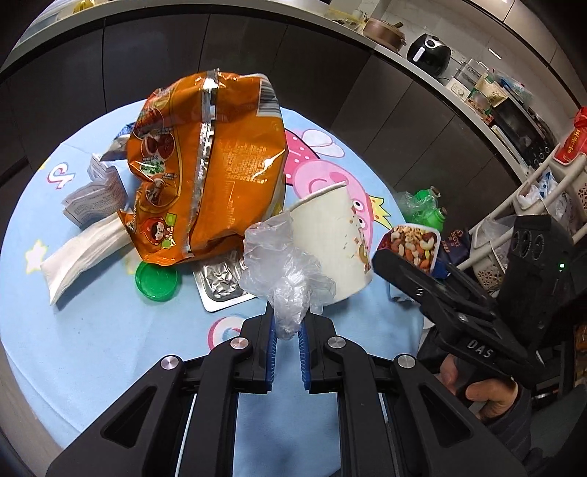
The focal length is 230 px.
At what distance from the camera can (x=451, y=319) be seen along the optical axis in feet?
0.294

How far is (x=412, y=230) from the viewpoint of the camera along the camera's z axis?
0.599ft

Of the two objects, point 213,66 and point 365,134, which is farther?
point 365,134

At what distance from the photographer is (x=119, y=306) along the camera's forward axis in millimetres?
139

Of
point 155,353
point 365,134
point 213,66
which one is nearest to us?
point 155,353

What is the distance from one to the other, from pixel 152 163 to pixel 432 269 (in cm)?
25.6

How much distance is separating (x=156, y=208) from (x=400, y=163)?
1409 mm

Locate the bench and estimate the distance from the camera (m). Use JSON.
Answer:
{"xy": [109, 349], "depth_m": 0.119}

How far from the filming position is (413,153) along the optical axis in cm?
110.7

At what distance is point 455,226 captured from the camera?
108.7cm

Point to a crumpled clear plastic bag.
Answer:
(284, 267)

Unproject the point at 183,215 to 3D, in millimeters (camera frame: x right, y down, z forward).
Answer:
(-82, -24, 163)

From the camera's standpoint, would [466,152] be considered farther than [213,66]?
Yes

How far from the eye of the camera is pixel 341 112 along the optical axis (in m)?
1.323

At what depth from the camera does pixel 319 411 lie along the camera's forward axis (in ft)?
0.480

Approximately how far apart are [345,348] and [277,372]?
105 mm

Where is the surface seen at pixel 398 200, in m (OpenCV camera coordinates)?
(0.511, -0.213, 0.945)

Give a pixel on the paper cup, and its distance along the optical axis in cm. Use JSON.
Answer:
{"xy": [332, 243], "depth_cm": 15.7}

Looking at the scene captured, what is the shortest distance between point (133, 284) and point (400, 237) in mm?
236

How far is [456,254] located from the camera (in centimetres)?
81.6
